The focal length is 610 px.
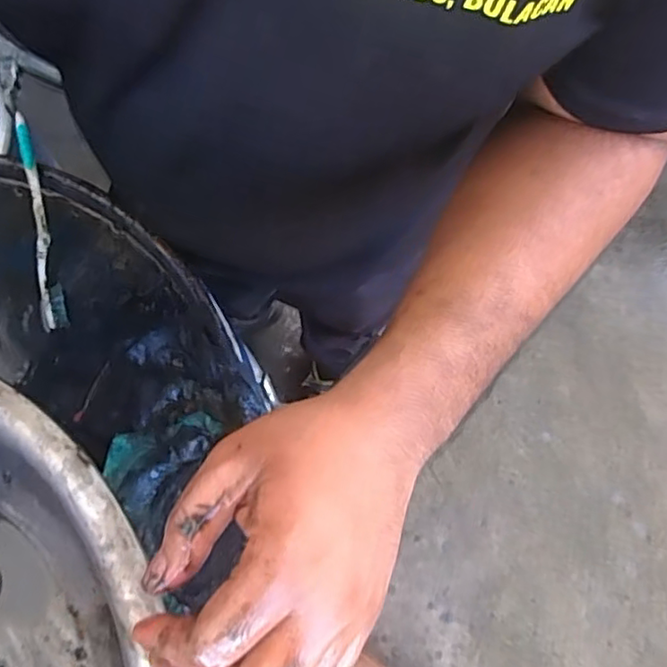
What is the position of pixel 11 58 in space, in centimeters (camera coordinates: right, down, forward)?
(-47.8, -40.7, 87.4)

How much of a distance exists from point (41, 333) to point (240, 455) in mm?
323

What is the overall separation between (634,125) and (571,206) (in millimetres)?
49

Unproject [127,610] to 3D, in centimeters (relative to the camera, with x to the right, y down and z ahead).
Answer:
(-10.3, 13.8, 30.4)

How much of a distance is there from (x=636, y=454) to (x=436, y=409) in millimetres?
1272

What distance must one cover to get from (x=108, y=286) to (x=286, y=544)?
355mm

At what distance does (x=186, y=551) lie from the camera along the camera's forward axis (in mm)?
246

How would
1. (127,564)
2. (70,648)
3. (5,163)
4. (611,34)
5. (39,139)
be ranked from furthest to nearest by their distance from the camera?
(39,139) > (5,163) > (70,648) > (127,564) > (611,34)

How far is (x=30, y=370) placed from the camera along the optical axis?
486mm

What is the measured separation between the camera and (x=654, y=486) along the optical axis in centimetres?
135.5

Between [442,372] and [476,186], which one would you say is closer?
[442,372]

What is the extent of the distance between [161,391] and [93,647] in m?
0.180

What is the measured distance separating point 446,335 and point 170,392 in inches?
10.14

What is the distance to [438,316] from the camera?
0.937 ft

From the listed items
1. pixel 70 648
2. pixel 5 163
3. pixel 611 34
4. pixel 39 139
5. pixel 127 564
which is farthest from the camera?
pixel 39 139

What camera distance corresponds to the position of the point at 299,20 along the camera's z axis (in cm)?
23.4

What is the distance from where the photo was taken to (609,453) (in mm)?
1362

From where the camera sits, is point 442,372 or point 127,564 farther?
point 127,564

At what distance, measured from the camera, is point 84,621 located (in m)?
0.424

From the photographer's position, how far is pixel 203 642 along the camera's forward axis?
0.214m

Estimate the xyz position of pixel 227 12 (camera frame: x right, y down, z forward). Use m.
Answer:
(-0.042, -0.125, 0.234)

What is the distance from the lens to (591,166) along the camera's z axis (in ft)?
1.024

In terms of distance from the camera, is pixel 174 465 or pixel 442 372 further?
pixel 174 465
